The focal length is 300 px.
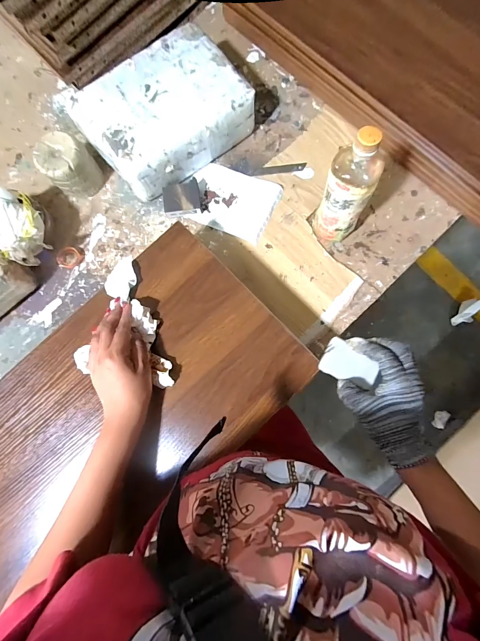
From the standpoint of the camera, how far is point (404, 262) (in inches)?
20.86

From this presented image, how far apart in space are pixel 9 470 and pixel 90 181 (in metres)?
0.51

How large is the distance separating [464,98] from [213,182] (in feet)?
1.53

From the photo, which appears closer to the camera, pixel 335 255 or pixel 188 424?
pixel 188 424

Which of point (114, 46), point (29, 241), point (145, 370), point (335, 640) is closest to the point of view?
point (335, 640)

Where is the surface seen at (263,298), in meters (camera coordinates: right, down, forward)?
(0.042, -0.039, 0.533)

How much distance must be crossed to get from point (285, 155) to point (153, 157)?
260mm

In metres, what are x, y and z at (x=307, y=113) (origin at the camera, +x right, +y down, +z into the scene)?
(0.137, -0.424, 0.607)

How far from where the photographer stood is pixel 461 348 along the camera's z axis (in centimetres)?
138.7

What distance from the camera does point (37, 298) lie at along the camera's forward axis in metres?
0.59

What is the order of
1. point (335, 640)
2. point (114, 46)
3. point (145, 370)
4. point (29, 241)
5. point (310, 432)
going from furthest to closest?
point (310, 432) > point (114, 46) > point (29, 241) > point (145, 370) > point (335, 640)

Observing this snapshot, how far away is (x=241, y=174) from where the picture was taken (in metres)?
0.59

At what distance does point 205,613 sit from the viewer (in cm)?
15.9

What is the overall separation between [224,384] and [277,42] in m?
0.67

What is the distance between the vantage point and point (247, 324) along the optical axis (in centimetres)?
43.9

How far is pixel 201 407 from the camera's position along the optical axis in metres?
0.42

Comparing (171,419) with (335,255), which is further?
(335,255)

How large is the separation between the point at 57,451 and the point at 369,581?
43.0 cm

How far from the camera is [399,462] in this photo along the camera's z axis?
0.34 meters

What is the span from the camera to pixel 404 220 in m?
0.55

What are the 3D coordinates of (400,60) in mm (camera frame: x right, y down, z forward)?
(285, -461, 526)

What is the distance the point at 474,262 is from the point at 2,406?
2008mm

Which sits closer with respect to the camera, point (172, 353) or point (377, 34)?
point (172, 353)
